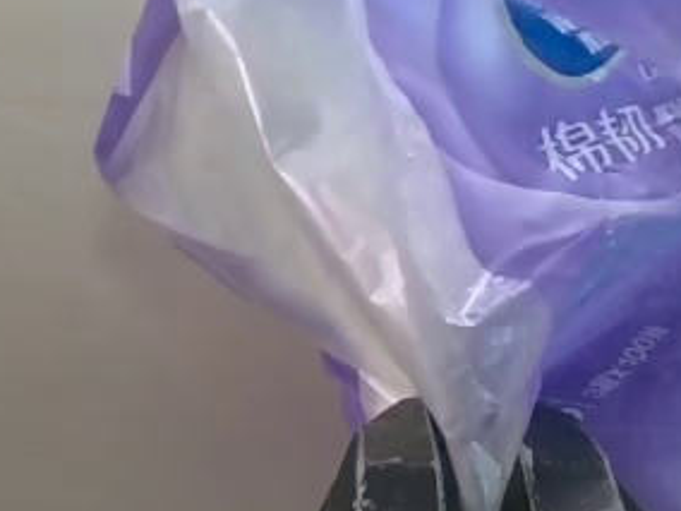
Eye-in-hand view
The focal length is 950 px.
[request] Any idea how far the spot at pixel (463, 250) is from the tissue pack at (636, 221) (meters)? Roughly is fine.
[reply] 0.02 m
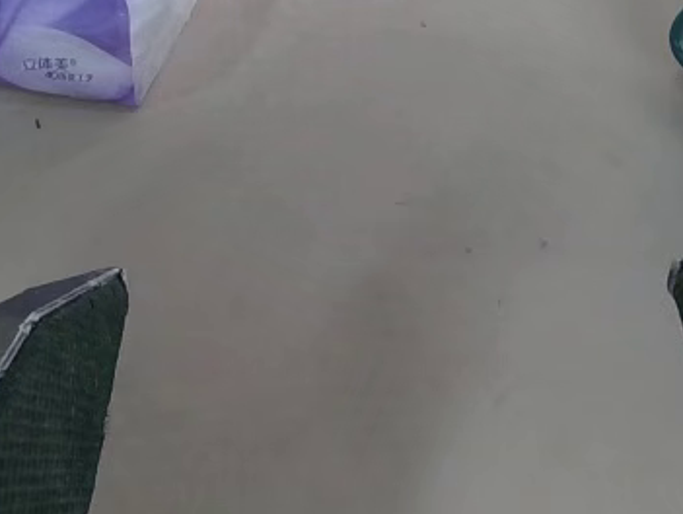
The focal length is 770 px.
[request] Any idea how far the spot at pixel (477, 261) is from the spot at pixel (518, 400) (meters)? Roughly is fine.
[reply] 0.04 m
